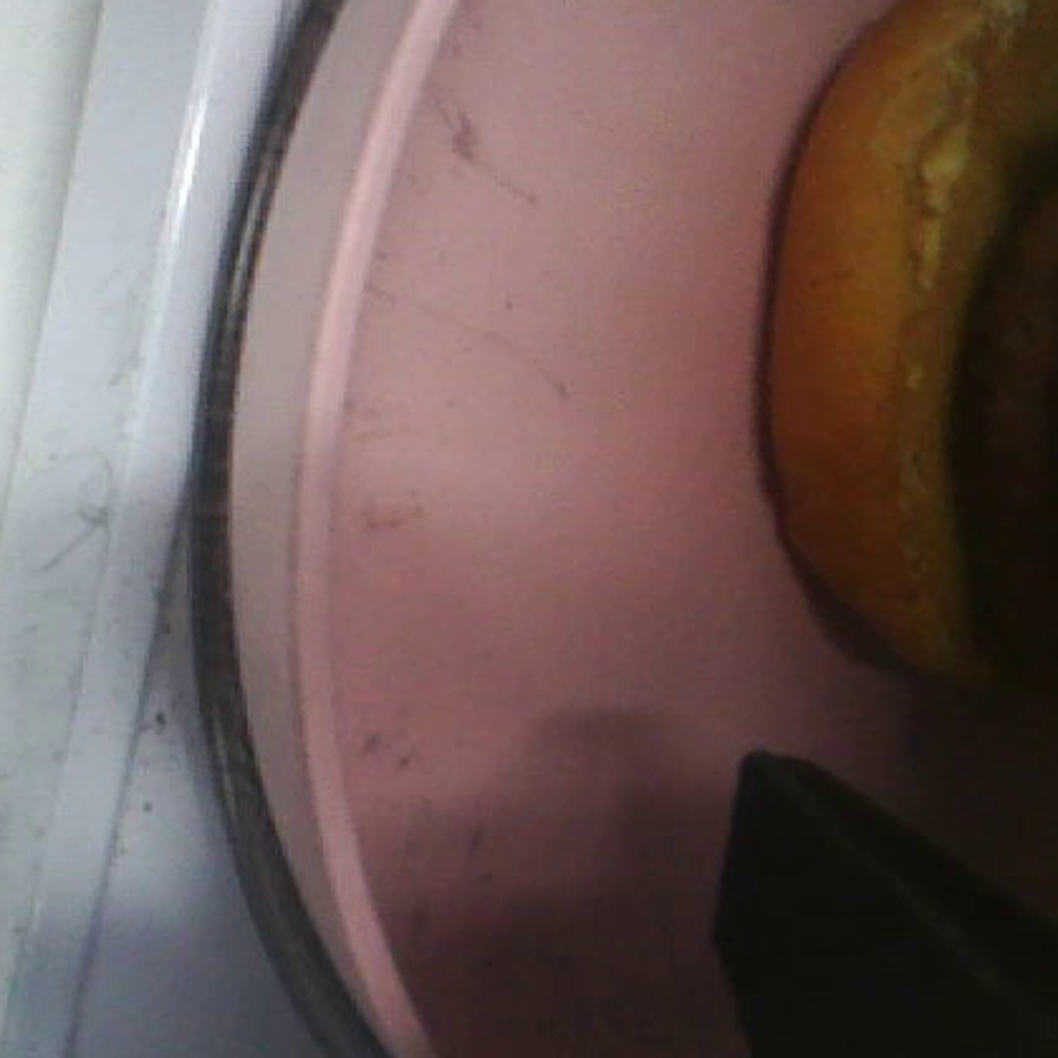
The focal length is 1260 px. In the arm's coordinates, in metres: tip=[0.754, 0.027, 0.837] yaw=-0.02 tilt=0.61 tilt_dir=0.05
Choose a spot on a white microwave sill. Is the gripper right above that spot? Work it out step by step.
White microwave sill: at (112, 597)
Going straight down, the gripper lands at: (213, 744)
Gap right in the image ≈ -0.009 m
Gap up in the image ≈ 0.018 m
Image right, in the arm's axes = (cos(yaw), sin(yaw)) = (cos(-0.02), sin(-0.02)) = (1.000, -0.020)
Image up, in the arm's axes = (-sin(yaw), cos(yaw)) = (0.020, 1.000)
Move = gap right · image right + gap up · image up = -0.009 · (1.000, -0.020) + 0.018 · (0.020, 1.000) = (-0.009, 0.018) m
New position = tip + move = (0.754, 0.027) + (-0.009, 0.018) = (0.745, 0.045) m
Distance to move = √((-0.009)² + 0.018²) = 0.02012 m
Lined up (within 0.02 m)? 0.02012 ≥ 0.02, so no
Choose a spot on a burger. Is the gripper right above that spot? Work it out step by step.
Burger: at (958, 344)
Going straight down, the gripper lands at: (213, 744)
Gap right in the image ≈ 0.085 m
Gap up in the image ≈ 0.041 m
Image right, in the arm's axes = (cos(yaw), sin(yaw)) = (cos(-0.02), sin(-0.02)) = (1.000, -0.020)
Image up, in the arm's axes = (-sin(yaw), cos(yaw)) = (0.020, 1.000)
Move = gap right · image right + gap up · image up = 0.085 · (1.000, -0.020) + 0.041 · (0.020, 1.000) = (0.086, 0.039) m
New position = tip + move = (0.754, 0.027) + (0.086, 0.039) = (0.840, 0.066) m
Distance to move = √(0.086² + 0.039²) = 0.094 m
Lined up (within 0.02 m)? 0.094 ≥ 0.02, so no
